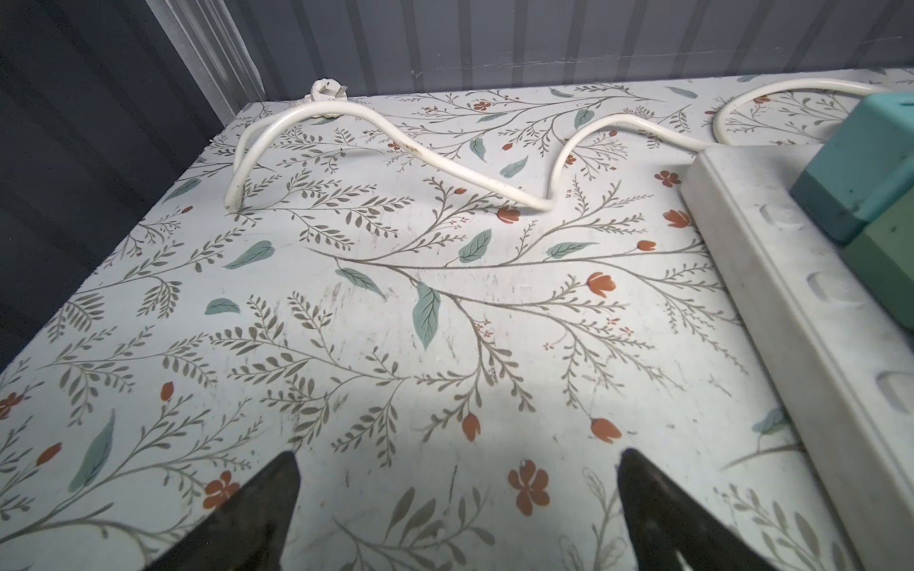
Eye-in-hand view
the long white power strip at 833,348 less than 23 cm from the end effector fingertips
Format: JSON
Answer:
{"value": true}
